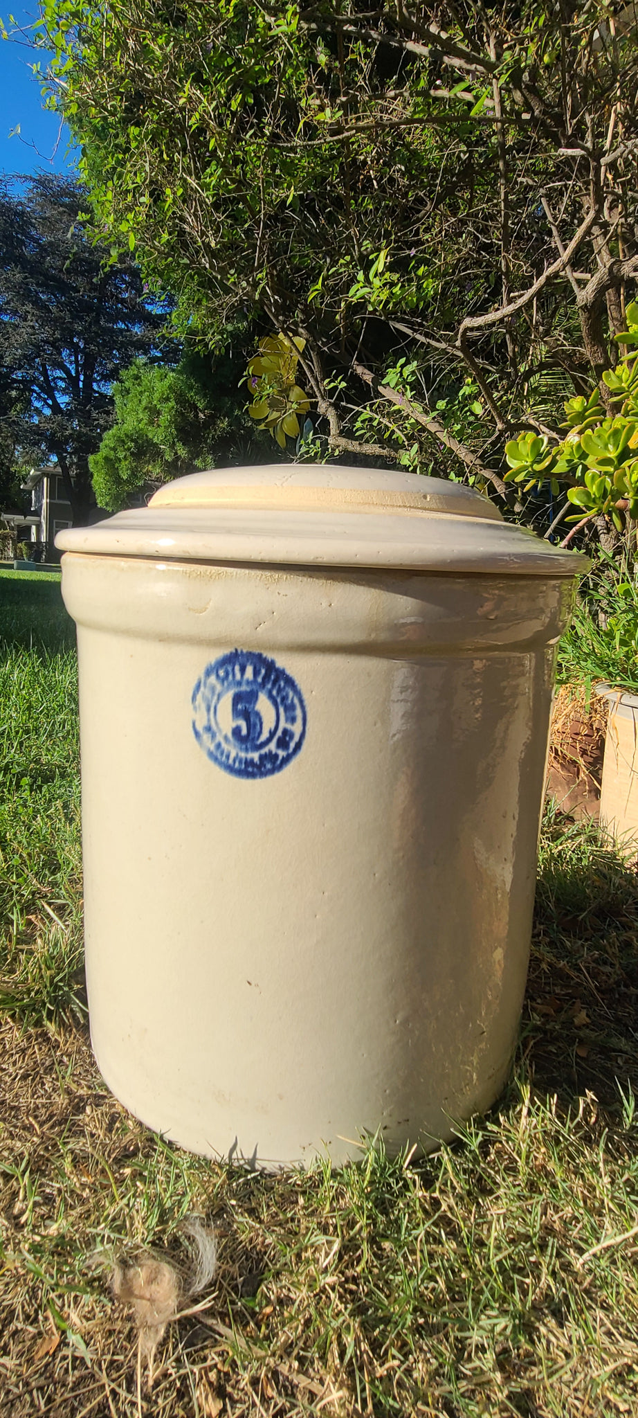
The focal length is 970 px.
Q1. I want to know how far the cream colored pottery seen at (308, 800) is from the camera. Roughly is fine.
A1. Approx. 61 cm.

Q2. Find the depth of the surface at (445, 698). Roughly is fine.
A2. Approx. 62 cm.

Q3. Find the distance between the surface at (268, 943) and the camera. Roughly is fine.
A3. Approx. 63 cm.

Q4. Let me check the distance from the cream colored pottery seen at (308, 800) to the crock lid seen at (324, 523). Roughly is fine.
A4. Approx. 17 cm.

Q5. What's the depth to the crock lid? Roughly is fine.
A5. Approx. 59 cm.

